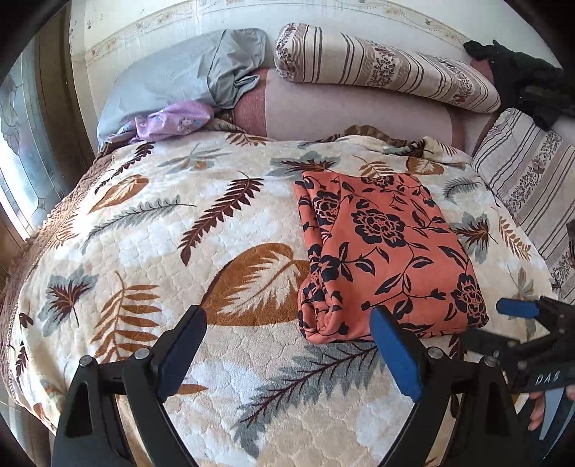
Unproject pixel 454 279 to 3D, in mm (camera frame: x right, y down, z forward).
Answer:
(199, 39, 202)

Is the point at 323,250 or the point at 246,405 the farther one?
the point at 323,250

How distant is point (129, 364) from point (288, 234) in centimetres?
25.5

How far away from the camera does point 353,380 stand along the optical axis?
17.0cm

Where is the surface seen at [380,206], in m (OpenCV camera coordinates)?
(0.128, -0.055, 0.278)

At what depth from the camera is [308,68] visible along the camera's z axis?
40.1 cm

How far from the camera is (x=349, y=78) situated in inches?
16.66

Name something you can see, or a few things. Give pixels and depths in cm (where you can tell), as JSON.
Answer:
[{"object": "leaf-patterned bedspread", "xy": [161, 234], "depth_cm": 29.3}, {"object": "window", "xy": [22, 151]}, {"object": "crumpled purple garment", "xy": [172, 121], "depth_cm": 43.7}, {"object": "pink bolster", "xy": [352, 111], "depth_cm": 49.8}, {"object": "blue-grey pillow", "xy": [187, 72], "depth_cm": 45.2}]

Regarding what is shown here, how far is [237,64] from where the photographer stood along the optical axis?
475 mm

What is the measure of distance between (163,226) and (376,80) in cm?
58.9

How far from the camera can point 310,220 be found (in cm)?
25.8

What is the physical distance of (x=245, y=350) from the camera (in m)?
0.19

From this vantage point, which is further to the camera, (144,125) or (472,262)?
(144,125)

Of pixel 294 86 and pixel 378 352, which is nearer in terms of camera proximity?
pixel 378 352

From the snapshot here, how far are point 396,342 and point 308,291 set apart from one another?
0.14 meters

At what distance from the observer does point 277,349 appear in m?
0.19

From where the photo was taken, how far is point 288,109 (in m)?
0.51

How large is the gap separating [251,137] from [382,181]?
36.6 centimetres
